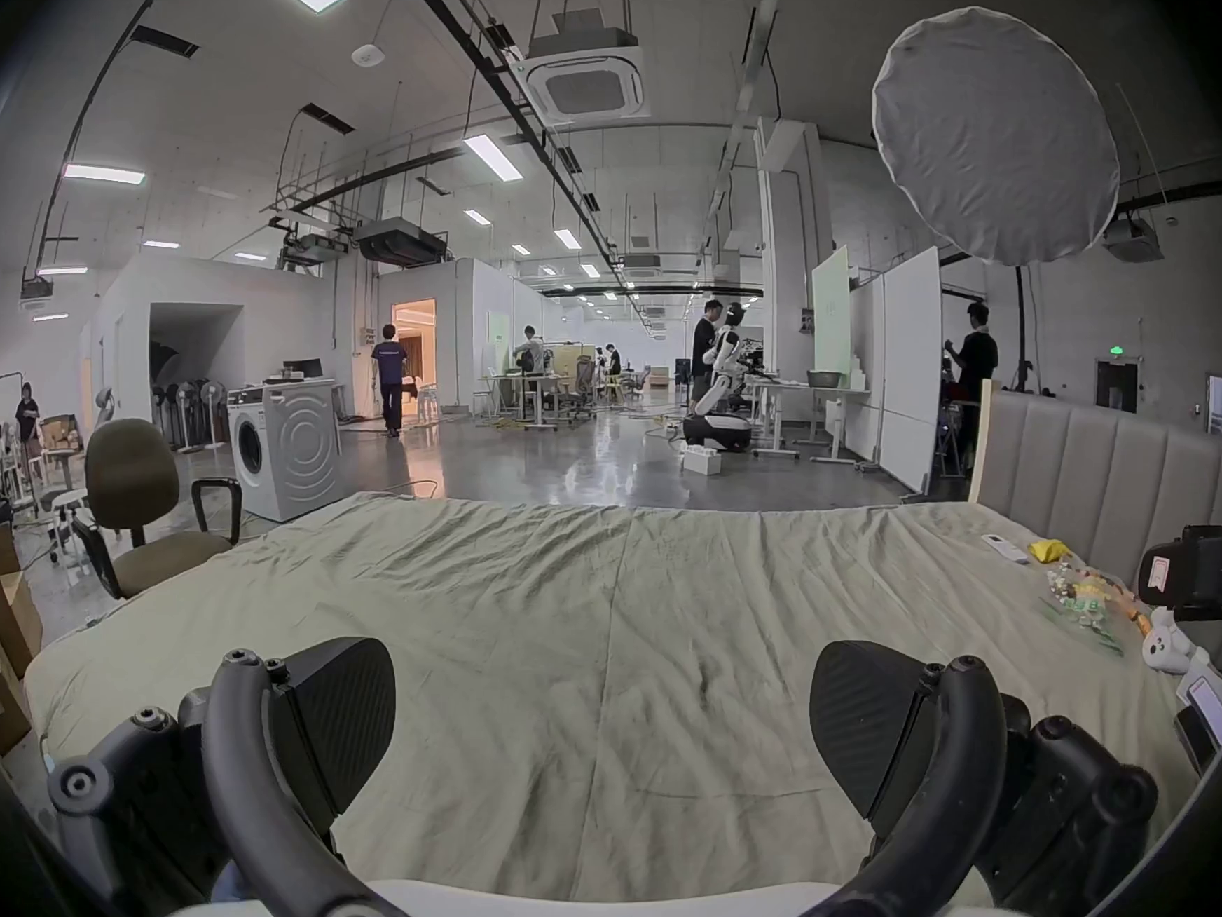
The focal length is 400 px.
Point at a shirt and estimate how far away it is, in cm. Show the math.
Pixel: (705, 331)
Edges: (699, 375), (707, 319)
Size in pixels = sqrt((707 - 699)**2 + (375 - 319)**2) = 57 px
Physical size ~ 64.4 cm
Depth = focal length * physical size / size in pixels = 400 * 64.4 / 57 = 451.9 cm
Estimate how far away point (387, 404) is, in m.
5.043
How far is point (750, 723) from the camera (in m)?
0.339
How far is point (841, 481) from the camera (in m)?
2.886
